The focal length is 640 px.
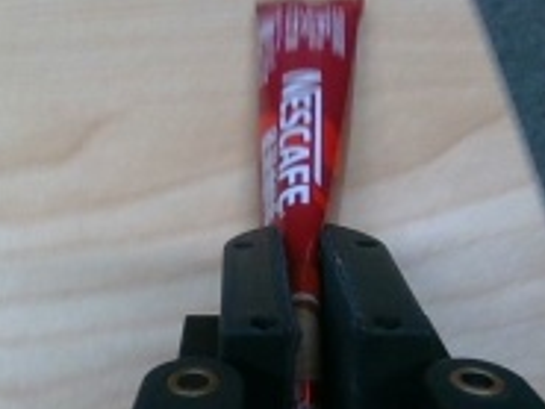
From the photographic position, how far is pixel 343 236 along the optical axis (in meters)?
0.100

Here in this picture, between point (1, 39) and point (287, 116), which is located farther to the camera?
point (1, 39)

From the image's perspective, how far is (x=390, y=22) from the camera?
0.167 metres

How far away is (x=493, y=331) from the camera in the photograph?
119 mm

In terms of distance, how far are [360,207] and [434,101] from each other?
0.119 ft

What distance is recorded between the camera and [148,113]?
151 mm

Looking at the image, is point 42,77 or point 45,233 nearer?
point 45,233

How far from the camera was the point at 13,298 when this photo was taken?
4.85 inches

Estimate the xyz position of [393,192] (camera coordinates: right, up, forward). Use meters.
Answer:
(0.025, 0.002, 0.137)

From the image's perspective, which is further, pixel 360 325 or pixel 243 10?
pixel 243 10

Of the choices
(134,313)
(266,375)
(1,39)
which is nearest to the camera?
(266,375)

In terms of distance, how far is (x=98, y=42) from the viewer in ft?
0.543

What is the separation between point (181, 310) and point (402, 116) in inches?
2.66

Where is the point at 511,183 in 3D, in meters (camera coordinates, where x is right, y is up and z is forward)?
(0.050, 0.004, 0.138)

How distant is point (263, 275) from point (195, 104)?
0.074 meters

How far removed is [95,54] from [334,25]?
6.0 centimetres

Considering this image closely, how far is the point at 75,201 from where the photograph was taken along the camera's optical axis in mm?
137

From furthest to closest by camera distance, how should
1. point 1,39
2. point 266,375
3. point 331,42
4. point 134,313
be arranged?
point 1,39, point 331,42, point 134,313, point 266,375

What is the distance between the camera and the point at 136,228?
0.133m

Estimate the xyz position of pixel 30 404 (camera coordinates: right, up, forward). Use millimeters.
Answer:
(-44, -36, 111)

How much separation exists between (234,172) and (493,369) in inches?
3.14

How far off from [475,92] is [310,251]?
7.2 cm

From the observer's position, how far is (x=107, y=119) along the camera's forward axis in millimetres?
150
